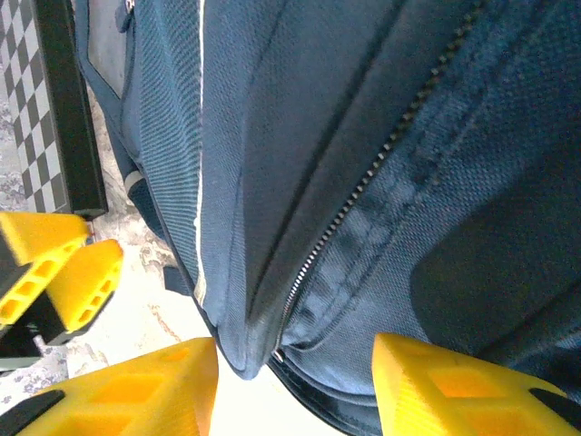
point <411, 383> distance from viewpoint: 0.066m
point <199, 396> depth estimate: 0.078m
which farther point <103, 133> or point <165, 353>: Point <103, 133>
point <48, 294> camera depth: 0.239m
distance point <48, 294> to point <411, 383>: 0.256m
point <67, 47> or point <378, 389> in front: Point <378, 389>
